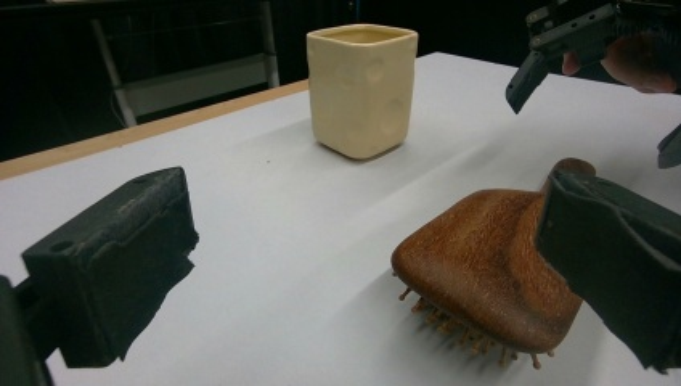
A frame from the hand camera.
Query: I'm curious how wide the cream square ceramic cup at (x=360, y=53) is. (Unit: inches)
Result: 3.8 inches
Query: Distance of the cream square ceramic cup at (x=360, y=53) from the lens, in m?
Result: 0.279 metres
